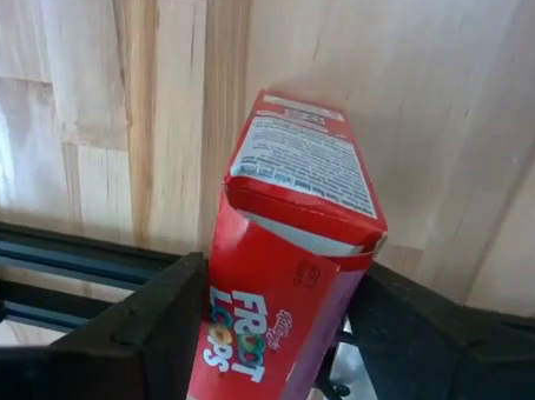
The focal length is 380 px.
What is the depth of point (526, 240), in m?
0.202
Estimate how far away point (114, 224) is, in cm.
25.1
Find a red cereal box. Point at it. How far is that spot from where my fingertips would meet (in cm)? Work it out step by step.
Where the fingertips would meet: pixel (275, 269), depth ≈ 11.0 cm
Red cereal box: pixel (301, 222), depth ≈ 8.2 cm
Forward = object depth - fingertip depth = 8.2 - 11.0 = -2.8 cm
Right of the fingertips ≈ 0.3 cm
Down from the fingertips ≈ -1.5 cm
Straight-line distance = sqrt(forward^2 + right^2 + down^2) = sqrt((-2.8)^2 + 0.3^2 + (-1.5)^2) = 3.2 cm
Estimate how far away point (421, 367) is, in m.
0.068
